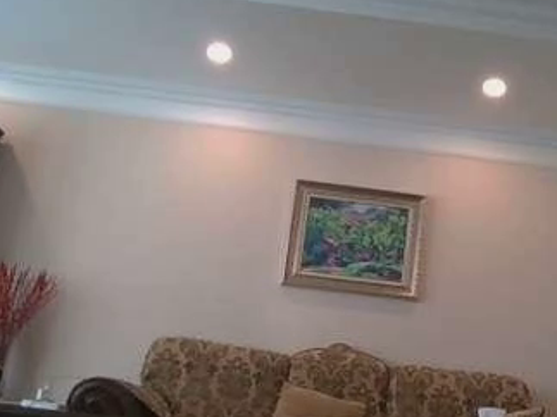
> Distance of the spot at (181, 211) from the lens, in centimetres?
410.7 cm
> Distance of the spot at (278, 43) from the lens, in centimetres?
371.6 cm
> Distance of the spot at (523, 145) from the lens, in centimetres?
415.0 cm
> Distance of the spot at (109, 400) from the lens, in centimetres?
286.9 cm
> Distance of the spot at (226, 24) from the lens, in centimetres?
364.1 cm
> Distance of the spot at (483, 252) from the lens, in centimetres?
393.3 cm
